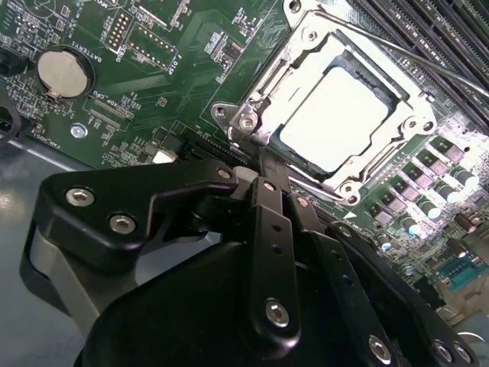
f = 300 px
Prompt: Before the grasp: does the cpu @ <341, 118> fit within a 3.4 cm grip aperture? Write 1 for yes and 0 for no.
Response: 0

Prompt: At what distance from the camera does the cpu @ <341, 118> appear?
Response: The camera is 14.7 cm from the cpu @ <341, 118>.

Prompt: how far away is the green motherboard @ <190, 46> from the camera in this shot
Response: Roughly 13.3 cm.

